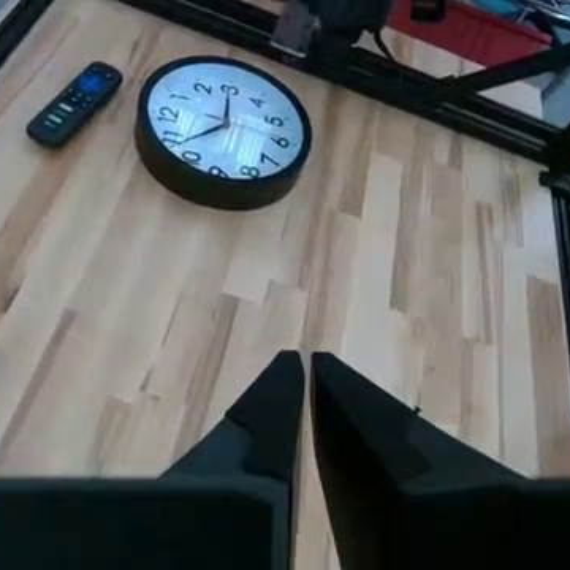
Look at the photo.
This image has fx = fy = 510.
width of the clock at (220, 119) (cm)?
Roughly 21.3 centimeters.
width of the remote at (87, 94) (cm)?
Roughly 4.8 centimeters.
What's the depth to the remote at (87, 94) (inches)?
Roughly 25.0 inches.
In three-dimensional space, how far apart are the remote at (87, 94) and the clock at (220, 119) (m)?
Roughly 0.168 meters.
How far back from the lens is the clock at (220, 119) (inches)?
Roughly 25.4 inches.
